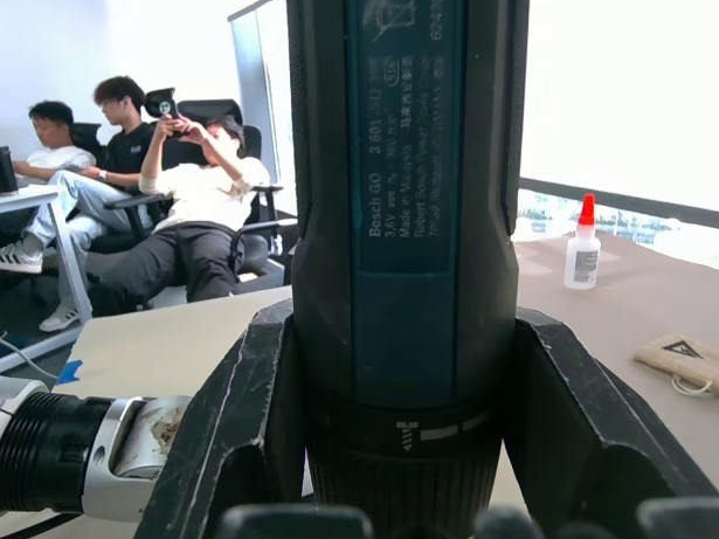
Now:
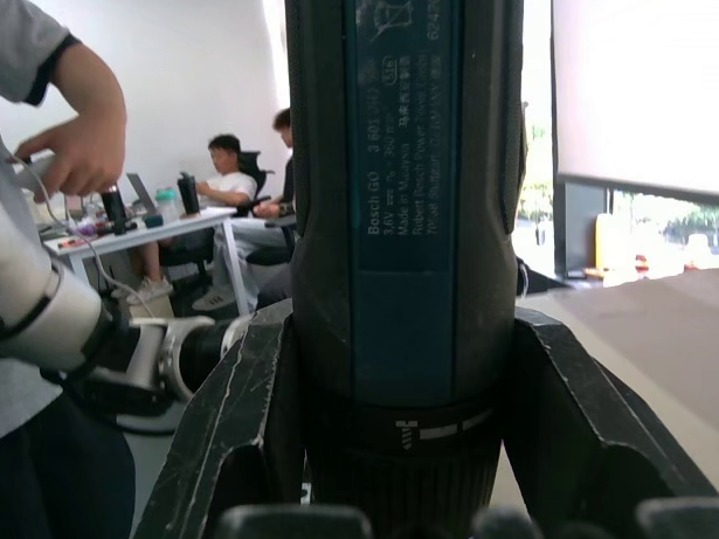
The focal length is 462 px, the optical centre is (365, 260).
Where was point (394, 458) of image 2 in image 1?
on the gripper
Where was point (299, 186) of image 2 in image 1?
on the gripper
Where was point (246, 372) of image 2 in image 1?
on the gripper
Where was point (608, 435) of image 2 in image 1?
on the gripper
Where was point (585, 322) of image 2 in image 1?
hidden
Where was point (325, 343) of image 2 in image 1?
on the gripper
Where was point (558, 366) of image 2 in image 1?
on the gripper
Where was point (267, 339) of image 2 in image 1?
on the gripper
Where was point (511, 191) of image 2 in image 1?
on the gripper
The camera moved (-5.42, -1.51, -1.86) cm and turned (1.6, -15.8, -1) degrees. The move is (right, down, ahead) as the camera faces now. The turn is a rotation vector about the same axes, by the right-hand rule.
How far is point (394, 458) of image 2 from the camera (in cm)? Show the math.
Same point in image 1: it moves with the camera, so can't triangulate
Depth ~ 7.4 cm
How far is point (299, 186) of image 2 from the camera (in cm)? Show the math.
Same point in image 1: it moves with the camera, so can't triangulate
Depth ~ 6.9 cm
